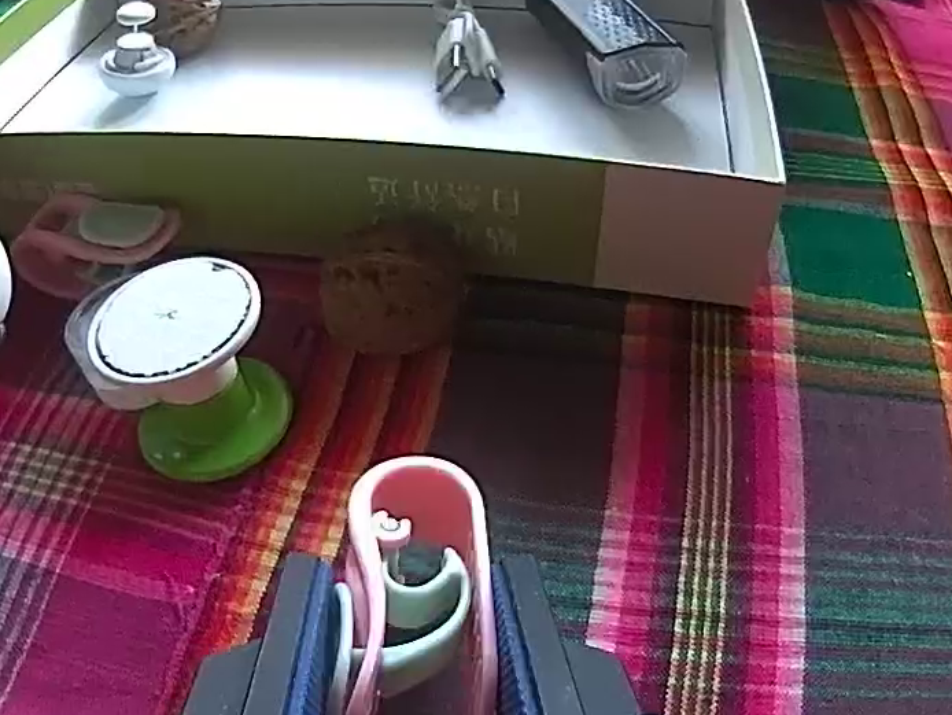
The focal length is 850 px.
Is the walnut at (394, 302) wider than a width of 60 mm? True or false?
false
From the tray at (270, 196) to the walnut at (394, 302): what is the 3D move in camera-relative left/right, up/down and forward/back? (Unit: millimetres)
28 mm right, 26 mm down, 20 mm back
